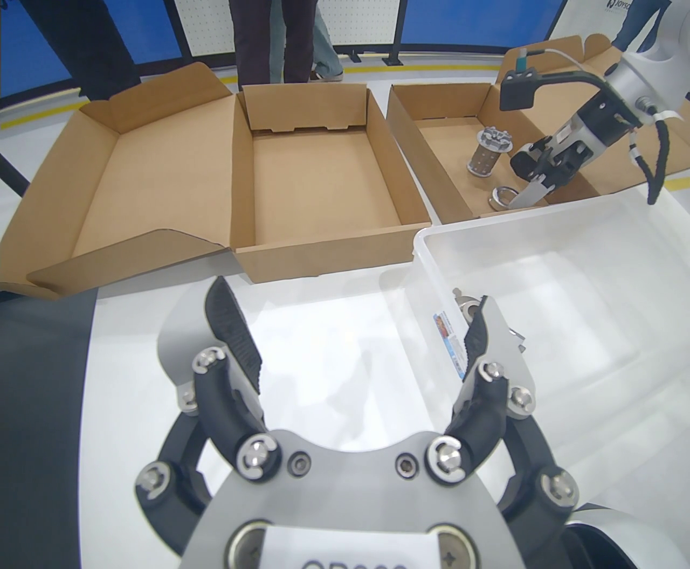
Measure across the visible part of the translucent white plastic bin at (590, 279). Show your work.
Physical size ≈ 26.0 cm
Edges: (534, 210), (582, 459)
Apparent size = √((582 − 534)² + (459 − 210)²) = 254 px
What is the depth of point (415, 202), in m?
0.323
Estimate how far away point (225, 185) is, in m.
0.295
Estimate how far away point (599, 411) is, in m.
0.257
